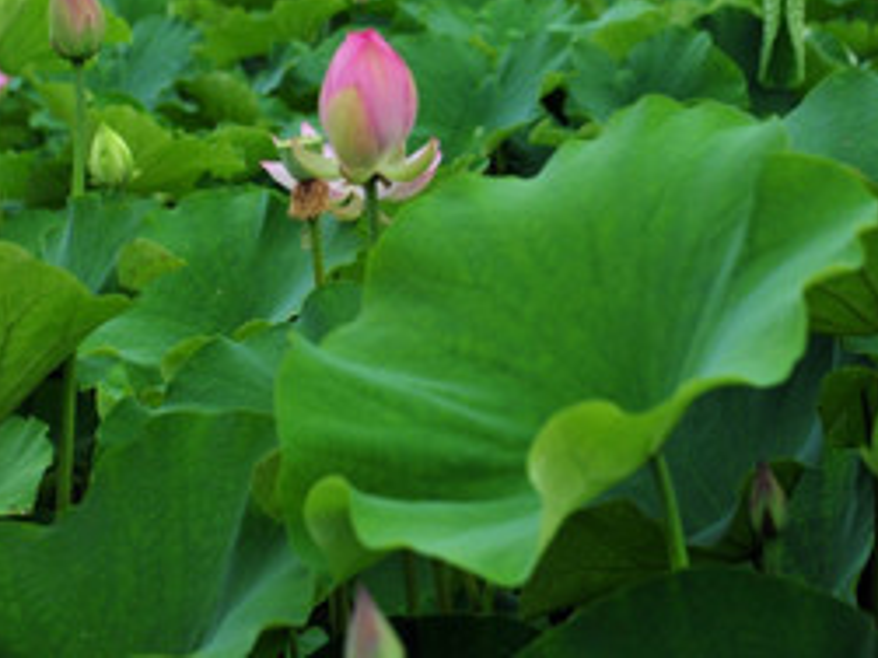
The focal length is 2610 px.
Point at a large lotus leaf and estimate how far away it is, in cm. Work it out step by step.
Location: (557, 337)
Edges: (292, 512), (823, 162)
Apparent span = sqrt((823 - 292)^2 + (512 - 162)^2) = 636 px
True span ≈ 36.1 cm
Distance = focal length * true span / apparent span = 2610 * 36.1 / 636 = 148.1 cm
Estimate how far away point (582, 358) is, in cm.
147.8
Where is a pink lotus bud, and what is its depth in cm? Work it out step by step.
Location: (369, 103)
Edges: (365, 180), (369, 29)
Apparent span = sqrt((369 - 365)^2 + (180 - 29)^2) = 151 px
True span ≈ 10.4 cm
Distance = focal length * true span / apparent span = 2610 * 10.4 / 151 = 179.8 cm
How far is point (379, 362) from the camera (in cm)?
150.1
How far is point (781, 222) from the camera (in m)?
1.457
